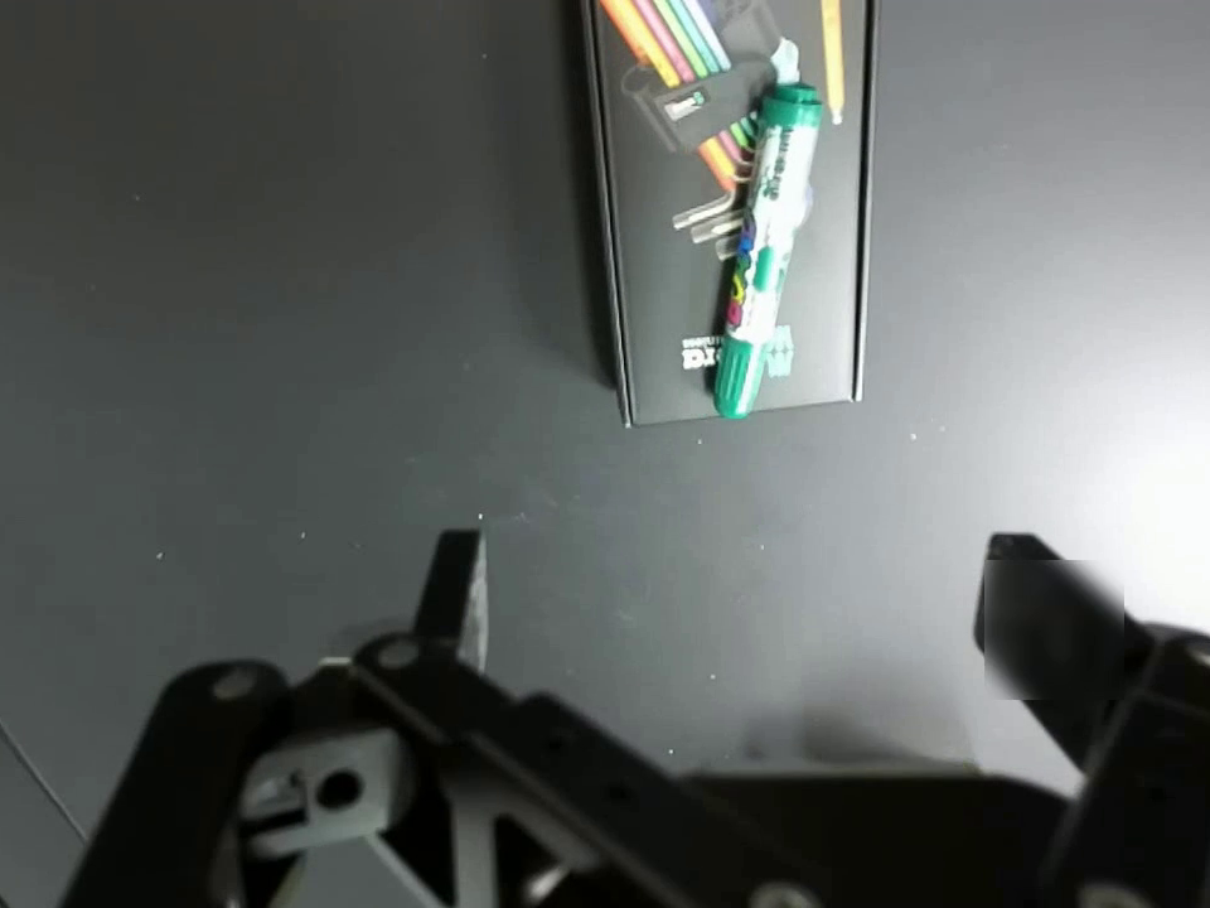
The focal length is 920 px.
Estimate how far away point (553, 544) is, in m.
0.439
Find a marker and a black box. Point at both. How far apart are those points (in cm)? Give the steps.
Marker: at (792, 109), depth ≈ 29.9 cm
Black box: at (668, 111), depth ≈ 31.4 cm
Gap in the image plane ≈ 3.8 cm
Depth gap = 31.4 - 29.9 = 1.5 cm
Straight-line distance = √(gap in the image plane² + depth gap²) = √(3.8² + 1.5²) = 4.1 cm
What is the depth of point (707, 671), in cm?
47.7
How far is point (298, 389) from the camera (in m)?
0.399
